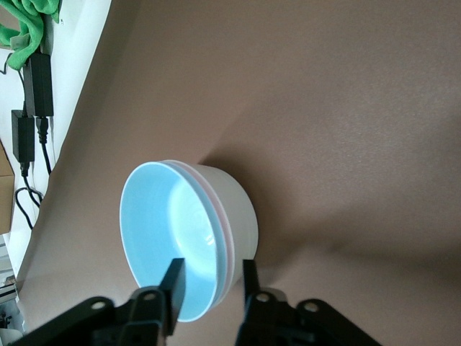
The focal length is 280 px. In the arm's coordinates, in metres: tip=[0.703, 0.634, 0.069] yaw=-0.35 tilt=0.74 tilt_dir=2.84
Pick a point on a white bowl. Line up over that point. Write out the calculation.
White bowl: pixel (235, 201)
Spot straight below the gripper: (277, 241)
Gap right in the image ≈ -0.021 m
Gap up in the image ≈ 0.034 m
Image right, in the arm's axes = (cos(yaw), sin(yaw)) = (cos(-0.35), sin(-0.35)) = (0.939, -0.343)
Image up, in the arm's axes = (-sin(yaw), cos(yaw)) = (0.343, 0.939)
Move = gap right * image right + gap up * image up = -0.021 * (0.939, -0.343) + 0.034 * (0.343, 0.939) = (-0.008, 0.039) m
Goal = tip + move = (0.703, 0.634) + (-0.008, 0.039) = (0.695, 0.673) m
Distance to move = sqrt((-0.008)^2 + 0.039^2) = 0.040 m
Lined up to begin with (within 0.02 m)? 0.040 >= 0.02, so no
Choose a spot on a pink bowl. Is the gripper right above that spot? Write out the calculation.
Pink bowl: pixel (222, 220)
Spot straight below the gripper: (277, 241)
Gap right in the image ≈ -0.012 m
Gap up in the image ≈ 0.027 m
Image right, in the arm's axes = (cos(yaw), sin(yaw)) = (cos(-0.35), sin(-0.35)) = (0.939, -0.343)
Image up, in the arm's axes = (-sin(yaw), cos(yaw)) = (0.343, 0.939)
Move = gap right * image right + gap up * image up = -0.012 * (0.939, -0.343) + 0.027 * (0.343, 0.939) = (-0.002, 0.029) m
Goal = tip + move = (0.703, 0.634) + (-0.002, 0.029) = (0.701, 0.663) m
Distance to move = sqrt((-0.002)^2 + 0.029^2) = 0.029 m
Lined up (within 0.02 m)? 0.029 >= 0.02, so no
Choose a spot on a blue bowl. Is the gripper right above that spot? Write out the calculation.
Blue bowl: pixel (167, 238)
Spot straight below the gripper: (277, 241)
Gap right in the image ≈ -0.105 m
Gap up in the image ≈ -0.016 m
Image right, in the arm's axes = (cos(yaw), sin(yaw)) = (cos(-0.35), sin(-0.35)) = (0.939, -0.343)
Image up, in the arm's axes = (-sin(yaw), cos(yaw)) = (0.343, 0.939)
Move = gap right * image right + gap up * image up = -0.105 * (0.939, -0.343) + (-0.016) * (0.343, 0.939) = (-0.104, 0.021) m
Goal = tip + move = (0.703, 0.634) + (-0.104, 0.021) = (0.599, 0.655) m
Distance to move = sqrt((-0.104)^2 + 0.021^2) = 0.106 m
Lined up (within 0.02 m)? 0.106 >= 0.02, so no
